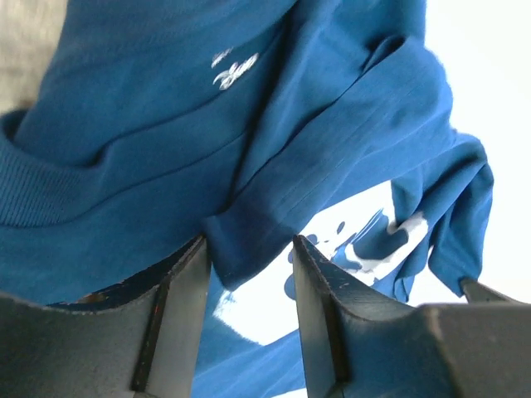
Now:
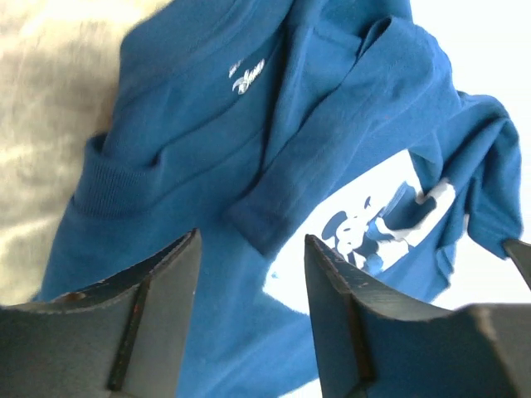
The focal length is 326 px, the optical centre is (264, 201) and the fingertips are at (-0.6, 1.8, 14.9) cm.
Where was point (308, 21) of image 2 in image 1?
[317, 19]
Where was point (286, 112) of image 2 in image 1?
[275, 121]
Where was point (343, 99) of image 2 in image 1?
[338, 117]
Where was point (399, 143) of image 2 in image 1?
[386, 172]
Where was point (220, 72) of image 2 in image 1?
[201, 58]
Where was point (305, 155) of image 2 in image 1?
[289, 177]
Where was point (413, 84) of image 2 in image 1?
[415, 113]
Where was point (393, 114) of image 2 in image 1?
[389, 142]
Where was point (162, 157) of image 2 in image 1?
[107, 155]
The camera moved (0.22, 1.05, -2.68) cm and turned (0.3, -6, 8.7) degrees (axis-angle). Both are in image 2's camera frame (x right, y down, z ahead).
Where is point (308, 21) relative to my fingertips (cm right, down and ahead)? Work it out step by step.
Match in image 1: (317, 19)
Lens distortion: small
Without the rotation = (317, 19) rotated by (-0.3, 6, -8.7) degrees = (324, 9)
Parallax in x = 324 - 308 = 16 px
Pixels from centre = 324 - 264 = 60 px
Depth = (focal length * move right - pixels from centre * move ahead) / parallax = (326 * 0.22 - 60 * (-2.68)) / 16 = (71.72 - (-160.8)) / 16 = 232.52 / 16 = 14.5 cm
Right of the camera = (x - centre x) * depth / focal length = (308 - 264) * 14.5 / 326 = 2.0 cm
Down from the camera = (y - centre y) * depth / focal length = (21 - 201) * 14.5 / 326 = -8.0 cm
Offset = (right, down, depth) - fingertips = (2.0, -8.0, 14.5) - (-0.6, 1.8, 14.9) = (2.6, -9.8, -0.4) cm
Would closing now pinch that exact spot? no
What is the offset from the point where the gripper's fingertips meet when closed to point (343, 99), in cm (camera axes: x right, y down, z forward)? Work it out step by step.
Match in image 1: (338, 117)
Lens distortion: small
Without the rotation = (338, 117) rotated by (-0.3, 6, -8.7) degrees = (361, 103)
Parallax in x = 361 - 343 = 18 px
Pixels from centre = 361 - 264 = 97 px
Depth = (focal length * move right - pixels from centre * move ahead) / parallax = (326 * 0.22 - 97 * (-2.68)) / 18 = (71.72 - (-259.96)) / 18 = 331.68 / 18 = 18.4 cm
Right of the camera = (x - centre x) * depth / focal length = (343 - 264) * 18.4 / 326 = 4.5 cm
Down from the camera = (y - centre y) * depth / focal length = (99 - 201) * 18.4 / 326 = -5.8 cm
Offset = (right, down, depth) - fingertips = (4.5, -5.8, 18.4) - (-0.6, 1.8, 14.9) = (5.1, -7.6, 3.5) cm
Would closing now pinch that exact spot? no
